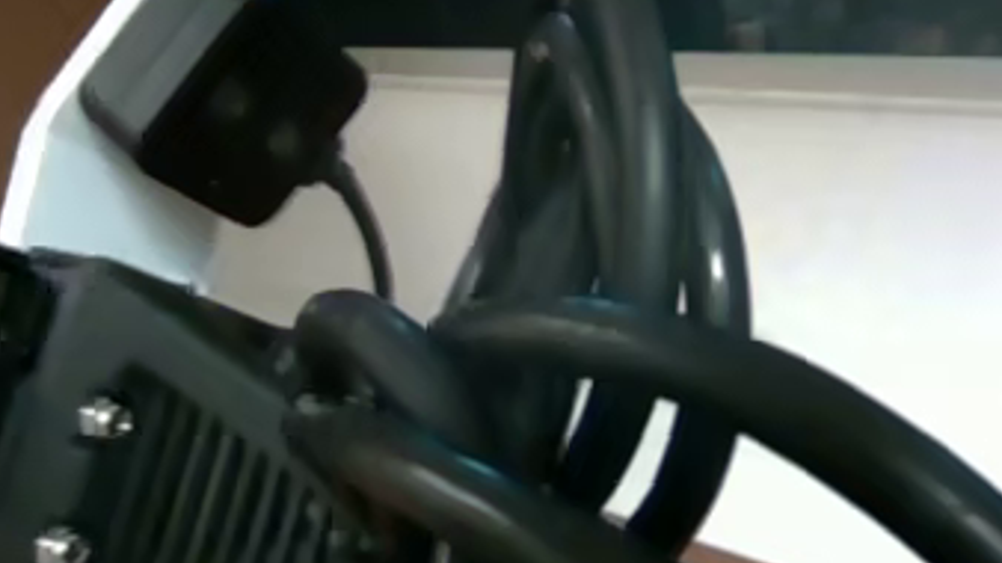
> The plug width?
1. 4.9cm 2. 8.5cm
1. 4.9cm
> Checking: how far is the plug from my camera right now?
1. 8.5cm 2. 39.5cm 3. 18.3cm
3. 18.3cm
